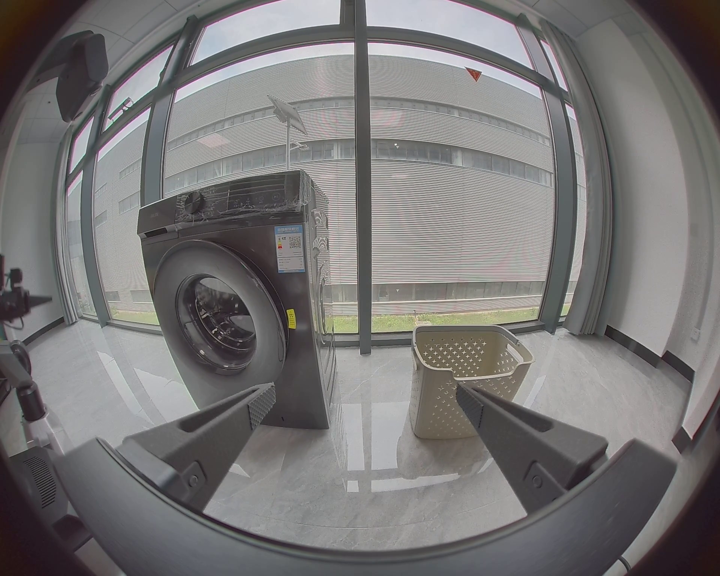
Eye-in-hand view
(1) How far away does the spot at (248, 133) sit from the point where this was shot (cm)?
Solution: About 87 cm from the camera.
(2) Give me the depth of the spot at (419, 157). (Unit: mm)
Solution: That's 907 mm.
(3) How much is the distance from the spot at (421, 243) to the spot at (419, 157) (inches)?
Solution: Close to 19 in.
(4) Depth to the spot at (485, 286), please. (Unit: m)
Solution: Its depth is about 1.14 m.
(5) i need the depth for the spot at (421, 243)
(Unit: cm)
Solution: I'd estimate 104 cm.
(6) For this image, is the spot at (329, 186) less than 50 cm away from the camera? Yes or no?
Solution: No.
